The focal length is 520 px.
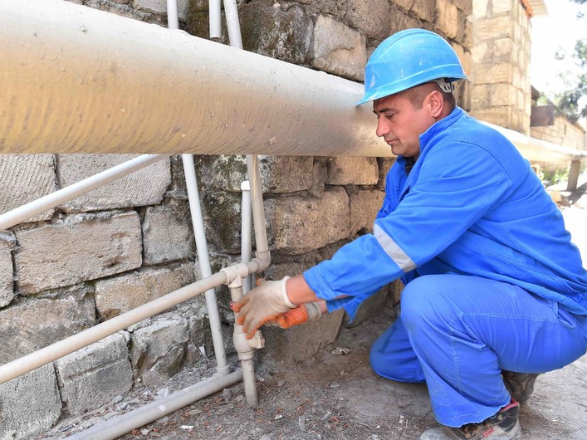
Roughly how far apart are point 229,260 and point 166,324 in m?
0.38

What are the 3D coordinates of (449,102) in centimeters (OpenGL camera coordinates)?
(53, 40, -178)

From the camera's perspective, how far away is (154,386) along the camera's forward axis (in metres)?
2.09

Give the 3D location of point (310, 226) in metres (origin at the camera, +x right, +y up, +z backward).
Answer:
(0.07, -0.03, -2.25)

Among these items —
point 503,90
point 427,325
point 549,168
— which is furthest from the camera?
point 549,168

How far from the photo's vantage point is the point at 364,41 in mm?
2551

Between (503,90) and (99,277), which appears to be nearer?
(99,277)

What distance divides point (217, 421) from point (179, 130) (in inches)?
45.9

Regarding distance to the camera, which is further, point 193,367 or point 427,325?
point 193,367

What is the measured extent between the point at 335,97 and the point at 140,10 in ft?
3.32

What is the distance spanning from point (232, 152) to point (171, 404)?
100cm

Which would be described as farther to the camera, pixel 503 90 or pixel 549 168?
pixel 549 168

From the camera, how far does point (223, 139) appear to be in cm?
127

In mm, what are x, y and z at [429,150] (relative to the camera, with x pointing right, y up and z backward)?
(439, 224, -1693)

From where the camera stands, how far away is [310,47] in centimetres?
219

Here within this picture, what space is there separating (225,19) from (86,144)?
1.39 m

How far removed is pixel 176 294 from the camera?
5.51 feet

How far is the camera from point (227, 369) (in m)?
2.06

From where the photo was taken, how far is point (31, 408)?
1.75 m

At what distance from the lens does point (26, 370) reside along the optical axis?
137 centimetres

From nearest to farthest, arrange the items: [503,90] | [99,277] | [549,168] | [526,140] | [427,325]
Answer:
[427,325] < [99,277] < [526,140] < [503,90] < [549,168]

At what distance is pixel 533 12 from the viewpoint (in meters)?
9.08

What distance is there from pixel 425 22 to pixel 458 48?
0.51 m
